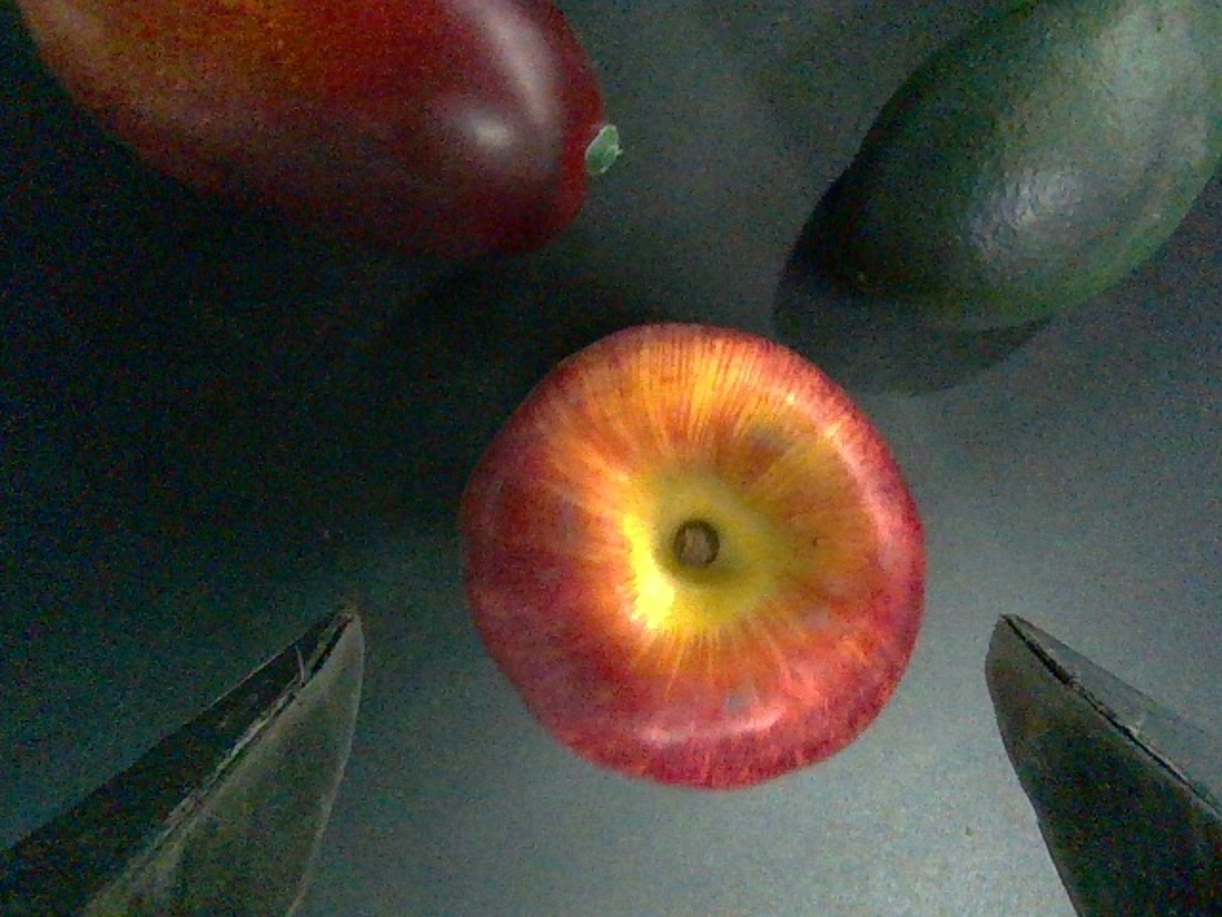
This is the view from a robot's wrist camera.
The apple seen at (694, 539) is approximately 7 centimeters in width.
